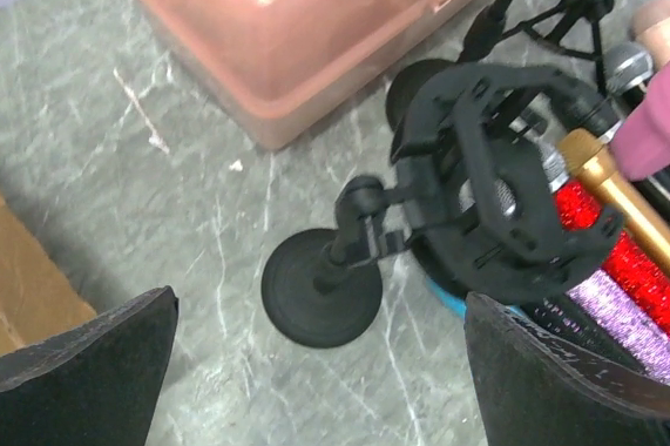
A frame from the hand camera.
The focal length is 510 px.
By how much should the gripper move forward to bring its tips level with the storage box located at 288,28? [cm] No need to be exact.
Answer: 24 centimetres
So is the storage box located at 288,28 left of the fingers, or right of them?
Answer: left
